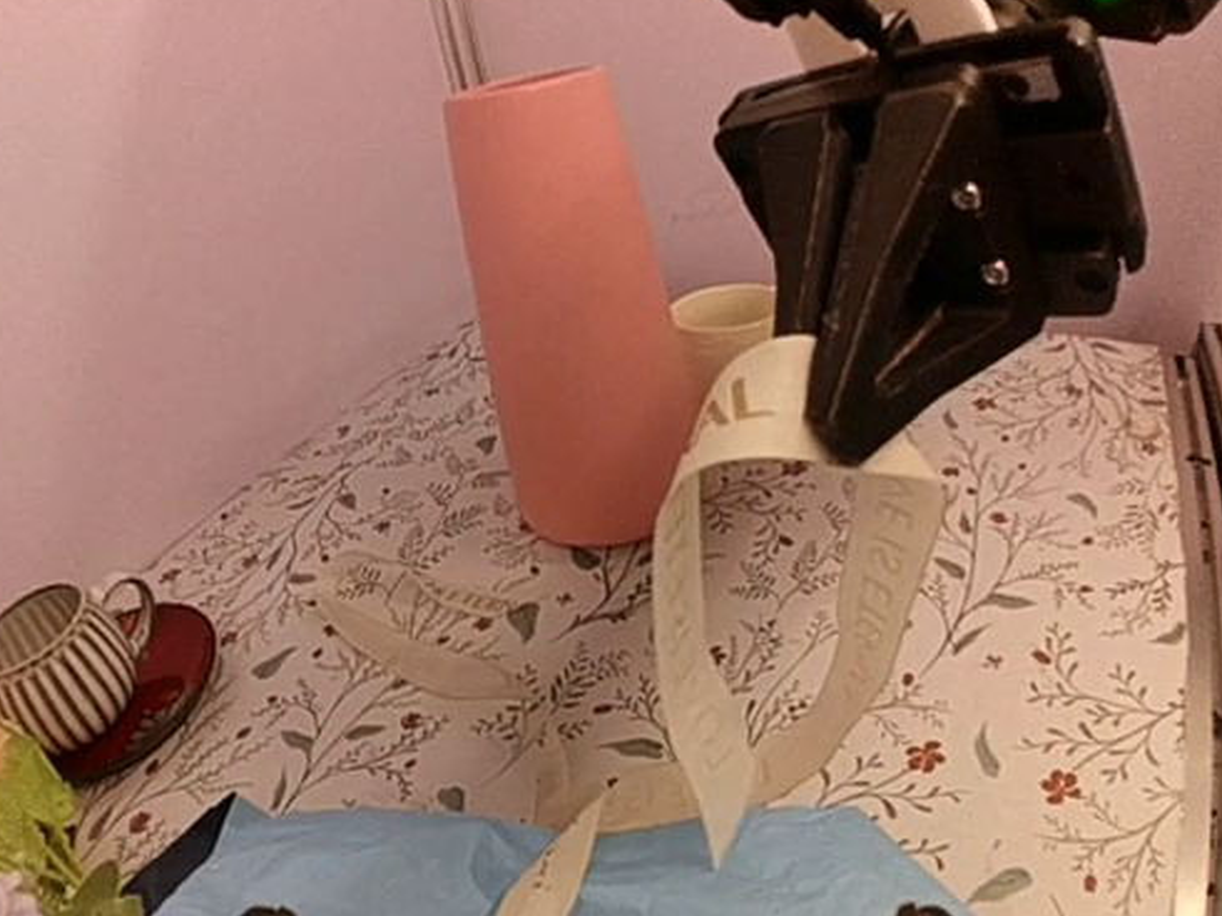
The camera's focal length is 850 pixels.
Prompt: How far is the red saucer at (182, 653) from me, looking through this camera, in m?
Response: 0.495

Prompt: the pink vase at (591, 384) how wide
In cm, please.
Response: 10.6

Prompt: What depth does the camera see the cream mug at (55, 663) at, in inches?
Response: 15.9

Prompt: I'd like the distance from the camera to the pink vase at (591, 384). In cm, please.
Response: 45.8

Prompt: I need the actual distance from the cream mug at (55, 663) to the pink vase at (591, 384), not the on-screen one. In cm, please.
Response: 33.9

